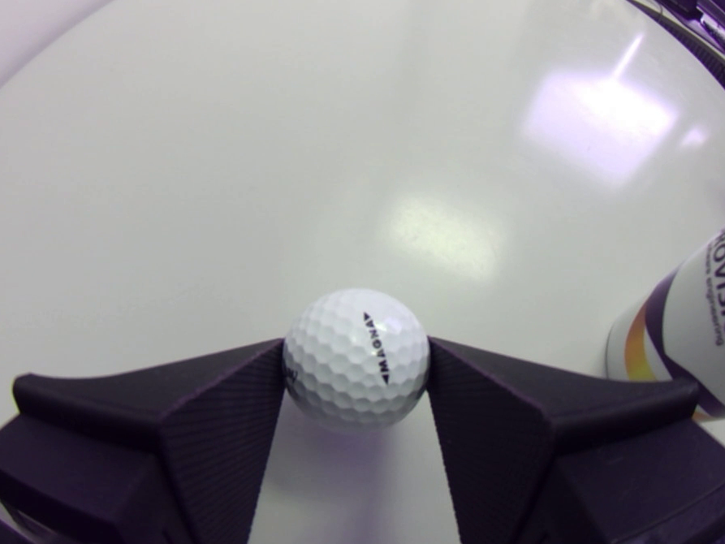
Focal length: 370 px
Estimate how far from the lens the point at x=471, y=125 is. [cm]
20.4

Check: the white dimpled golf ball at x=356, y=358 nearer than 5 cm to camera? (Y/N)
N.

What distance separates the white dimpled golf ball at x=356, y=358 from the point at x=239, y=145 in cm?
13.4

